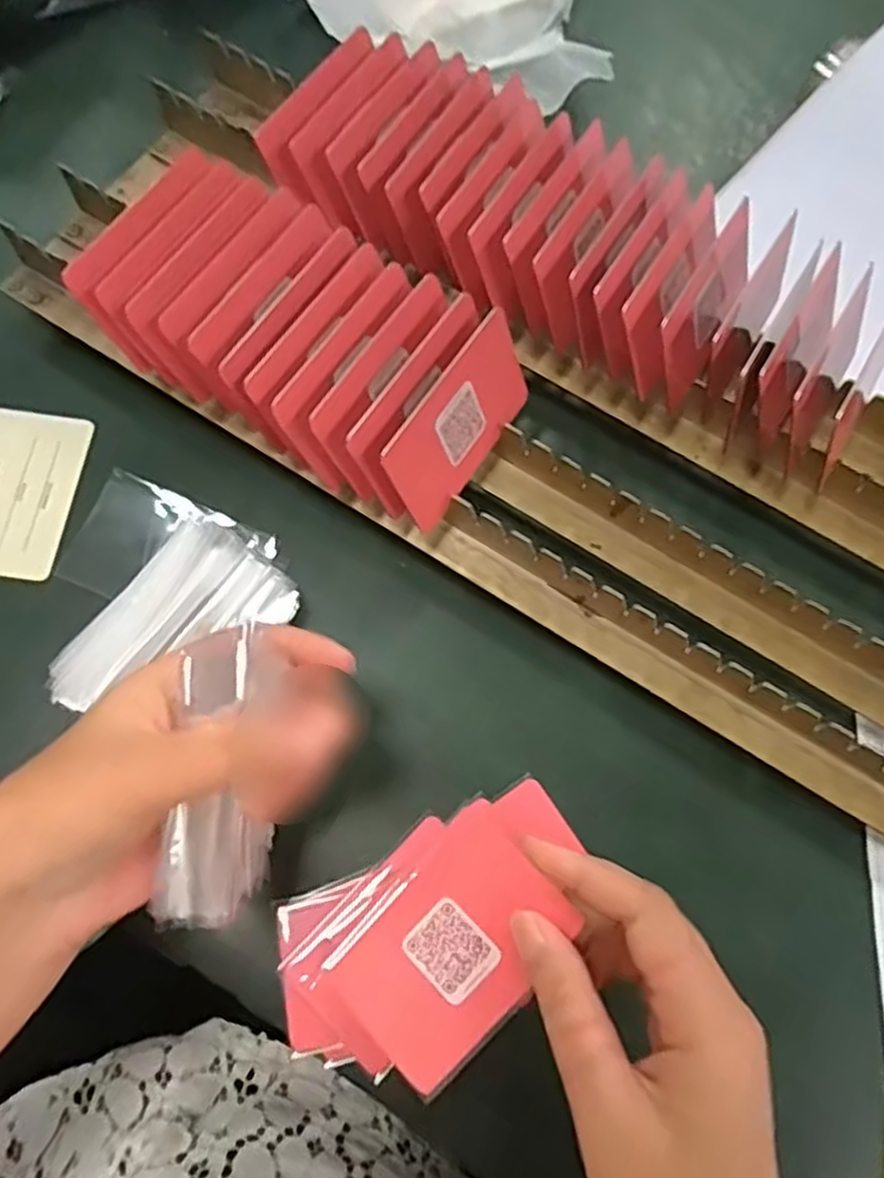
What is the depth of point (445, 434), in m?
0.312
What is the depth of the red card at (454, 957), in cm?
27.1
